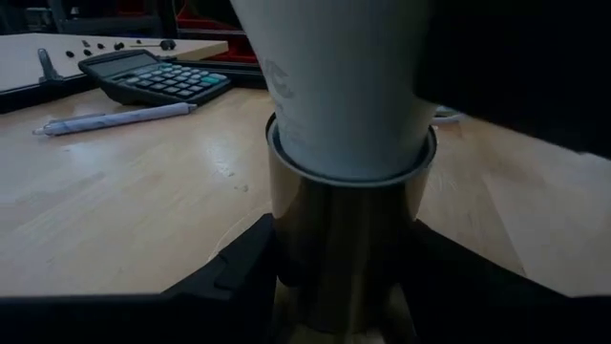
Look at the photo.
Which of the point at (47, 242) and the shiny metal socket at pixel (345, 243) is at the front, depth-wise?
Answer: shiny metal socket at pixel (345, 243)
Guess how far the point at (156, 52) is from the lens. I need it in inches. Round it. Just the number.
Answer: 28
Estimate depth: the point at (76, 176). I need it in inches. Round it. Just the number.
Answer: 9
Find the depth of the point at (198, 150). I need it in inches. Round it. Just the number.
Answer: 10
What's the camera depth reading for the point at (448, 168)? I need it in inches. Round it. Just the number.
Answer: 9
